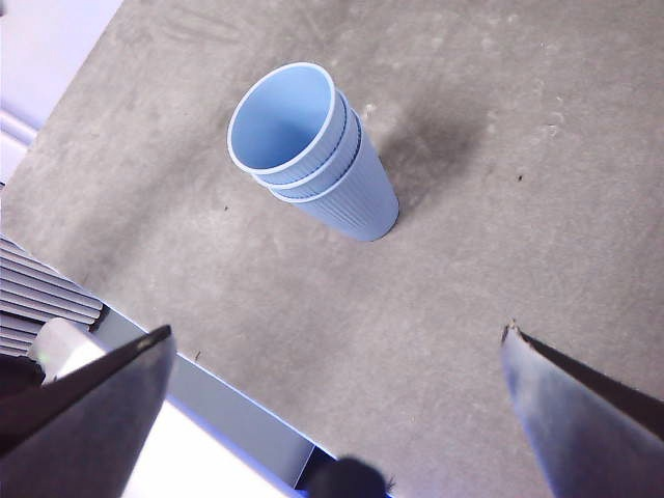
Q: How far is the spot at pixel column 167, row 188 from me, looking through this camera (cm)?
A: About 57.3 centimeters from the camera.
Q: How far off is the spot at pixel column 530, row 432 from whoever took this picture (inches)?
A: Maybe 3.1 inches.
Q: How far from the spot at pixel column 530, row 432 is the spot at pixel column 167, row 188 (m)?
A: It's about 0.559 meters.
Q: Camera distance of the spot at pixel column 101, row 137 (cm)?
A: Around 68.8 centimeters.
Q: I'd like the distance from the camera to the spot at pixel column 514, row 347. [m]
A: Somewhere near 0.107 meters.
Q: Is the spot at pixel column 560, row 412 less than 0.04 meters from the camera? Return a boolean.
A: false
